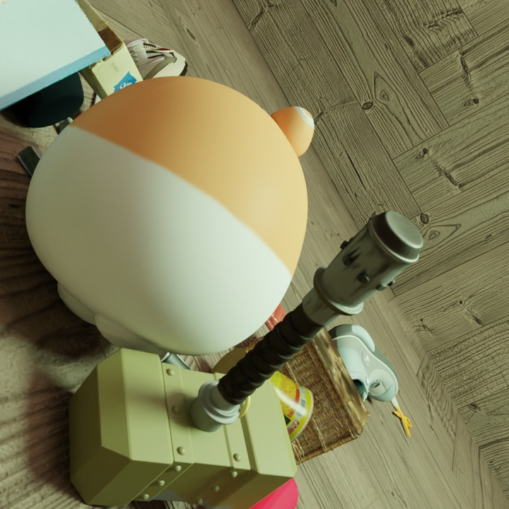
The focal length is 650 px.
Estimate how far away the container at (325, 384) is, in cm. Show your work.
Edge pixels: (296, 353), (338, 446)
Real size ≈ 15.3 cm
Size in the image = √((338 - 296)² + (446 - 353)²) = 102 px
Distance = focal length × real size / size in the image = 650 × 15.3 / 102 = 97.5 cm
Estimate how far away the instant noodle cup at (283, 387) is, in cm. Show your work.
Edge pixels: (224, 354), (307, 425)
Real size ≈ 14.0 cm
Size in the image = √((307 - 224)² + (425 - 354)²) = 109 px
Distance = focal length × real size / size in the image = 650 × 14.0 / 109 = 83.5 cm
